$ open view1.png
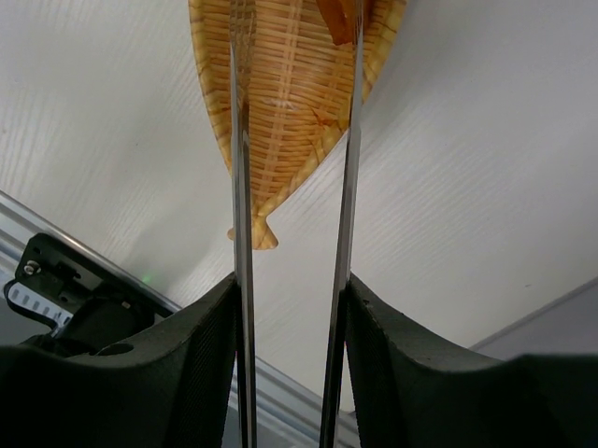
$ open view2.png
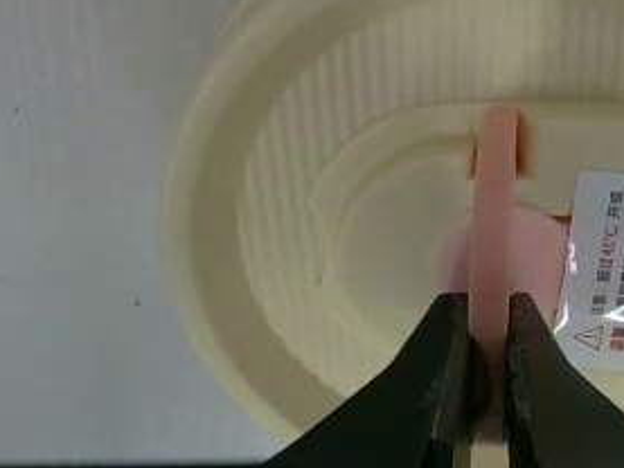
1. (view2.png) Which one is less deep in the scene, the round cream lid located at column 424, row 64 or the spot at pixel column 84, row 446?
the round cream lid located at column 424, row 64
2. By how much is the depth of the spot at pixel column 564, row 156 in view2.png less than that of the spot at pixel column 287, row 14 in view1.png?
6.0cm
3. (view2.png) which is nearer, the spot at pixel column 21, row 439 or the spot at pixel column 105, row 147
the spot at pixel column 105, row 147
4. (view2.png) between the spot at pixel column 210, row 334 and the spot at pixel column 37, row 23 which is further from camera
the spot at pixel column 37, row 23
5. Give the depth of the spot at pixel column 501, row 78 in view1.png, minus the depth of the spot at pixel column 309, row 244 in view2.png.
5.0cm
